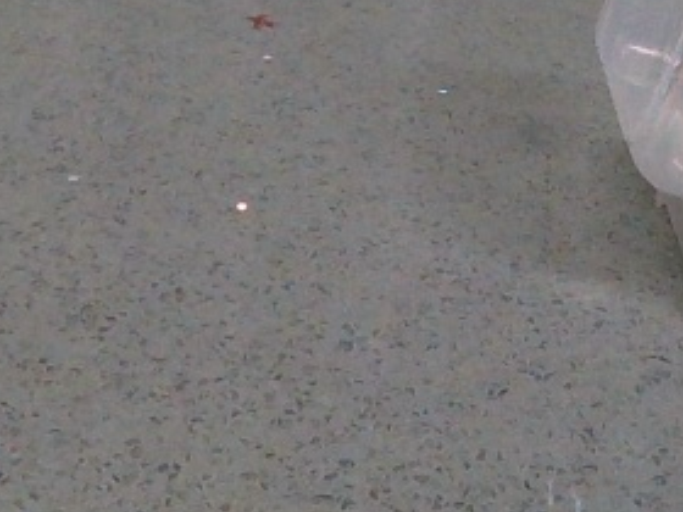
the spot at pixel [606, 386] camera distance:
26 cm
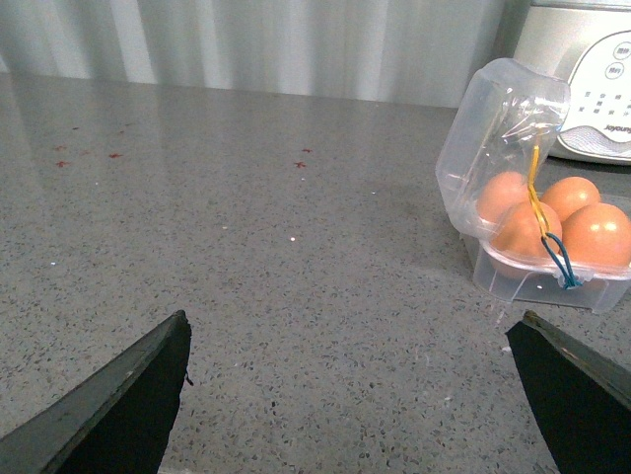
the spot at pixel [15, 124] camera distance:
52 cm
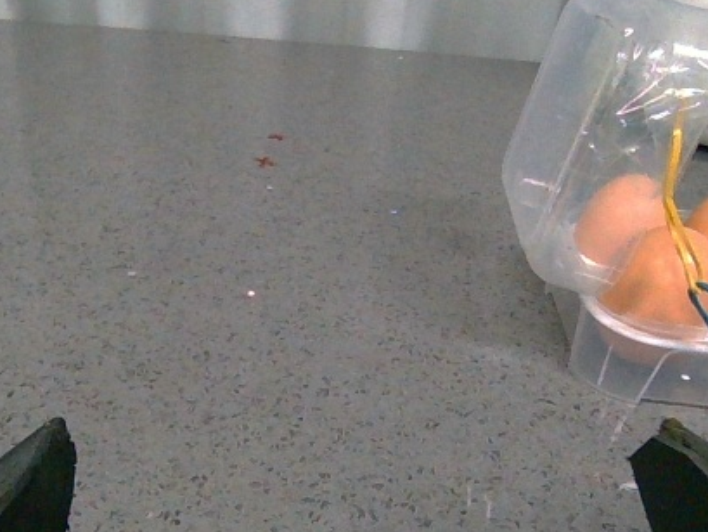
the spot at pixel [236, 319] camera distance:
30 cm
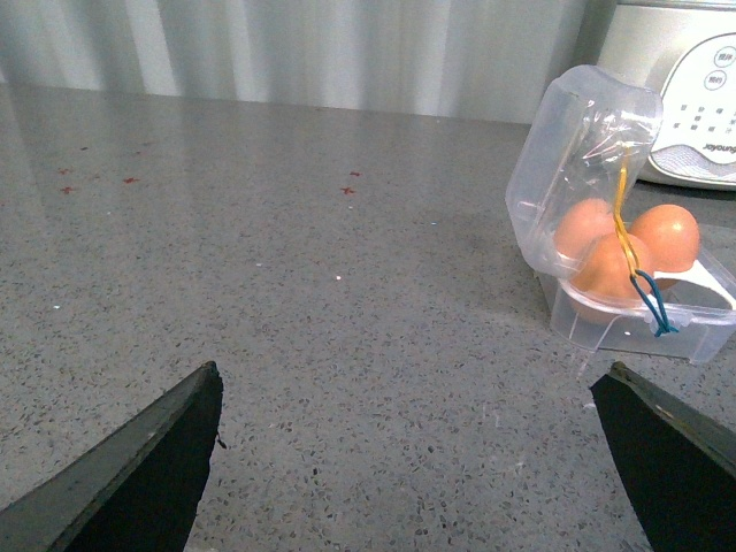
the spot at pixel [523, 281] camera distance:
33 cm
